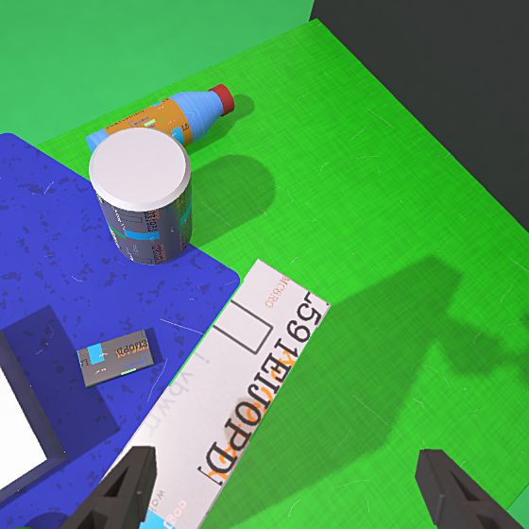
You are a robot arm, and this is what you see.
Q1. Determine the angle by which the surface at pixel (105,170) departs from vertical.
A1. 90°

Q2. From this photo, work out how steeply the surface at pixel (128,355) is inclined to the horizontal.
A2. 0°

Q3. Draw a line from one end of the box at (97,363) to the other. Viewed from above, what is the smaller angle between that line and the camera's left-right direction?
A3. 21°

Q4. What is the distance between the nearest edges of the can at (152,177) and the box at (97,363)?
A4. 6.1 cm

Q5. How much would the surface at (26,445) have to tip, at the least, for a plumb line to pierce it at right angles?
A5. 0°

